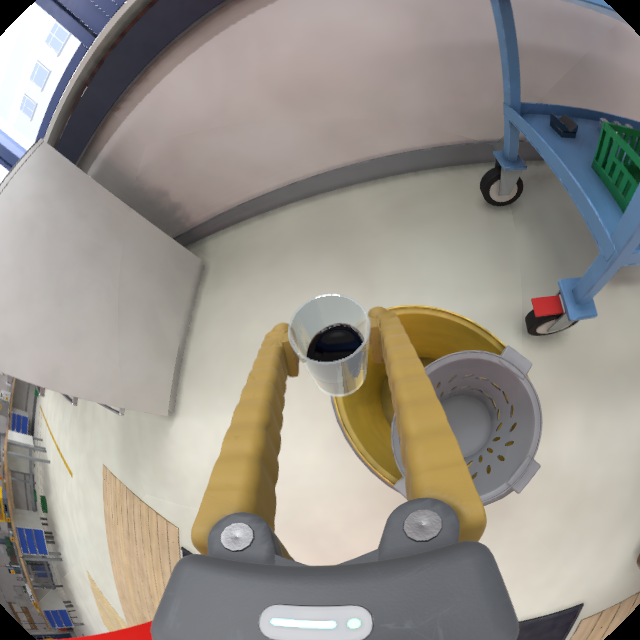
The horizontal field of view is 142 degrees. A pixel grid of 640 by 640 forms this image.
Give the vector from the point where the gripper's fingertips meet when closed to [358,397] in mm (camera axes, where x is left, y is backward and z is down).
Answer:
(-64, -252, 135)

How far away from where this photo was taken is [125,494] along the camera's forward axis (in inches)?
35.80

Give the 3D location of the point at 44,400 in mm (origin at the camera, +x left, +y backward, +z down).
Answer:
(5608, -2876, 1639)

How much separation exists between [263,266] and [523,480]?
1.015 m

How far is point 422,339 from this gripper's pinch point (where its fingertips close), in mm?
345

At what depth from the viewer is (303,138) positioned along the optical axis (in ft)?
2.530

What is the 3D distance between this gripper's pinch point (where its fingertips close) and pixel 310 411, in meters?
0.523

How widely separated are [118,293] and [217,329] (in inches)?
16.90

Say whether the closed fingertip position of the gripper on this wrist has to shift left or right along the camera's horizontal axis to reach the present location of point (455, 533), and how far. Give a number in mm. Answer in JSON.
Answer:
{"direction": "right", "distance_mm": 19}

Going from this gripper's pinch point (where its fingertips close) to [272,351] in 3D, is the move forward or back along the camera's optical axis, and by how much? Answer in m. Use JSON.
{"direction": "back", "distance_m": 0.046}

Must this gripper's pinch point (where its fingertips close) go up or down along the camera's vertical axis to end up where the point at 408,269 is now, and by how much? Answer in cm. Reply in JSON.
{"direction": "up", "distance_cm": 16.6}

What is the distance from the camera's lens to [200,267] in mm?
1163

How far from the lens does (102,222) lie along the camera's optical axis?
0.671 m

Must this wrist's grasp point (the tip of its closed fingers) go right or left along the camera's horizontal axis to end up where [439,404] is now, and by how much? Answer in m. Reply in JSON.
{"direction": "right", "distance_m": 0.036}

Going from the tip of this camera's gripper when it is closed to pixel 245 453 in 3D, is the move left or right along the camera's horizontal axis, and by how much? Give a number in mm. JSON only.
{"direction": "left", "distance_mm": 39}

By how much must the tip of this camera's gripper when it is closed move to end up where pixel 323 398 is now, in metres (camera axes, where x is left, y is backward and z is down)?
(0.002, -0.461, 0.202)

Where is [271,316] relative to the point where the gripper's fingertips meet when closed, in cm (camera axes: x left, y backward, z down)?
(17.9, -64.7, -2.8)

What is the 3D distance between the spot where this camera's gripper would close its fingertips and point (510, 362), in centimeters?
26.3

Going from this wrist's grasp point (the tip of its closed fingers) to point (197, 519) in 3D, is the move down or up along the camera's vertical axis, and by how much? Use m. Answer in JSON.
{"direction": "down", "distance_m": 0.043}

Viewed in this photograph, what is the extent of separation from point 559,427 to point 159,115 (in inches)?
61.67
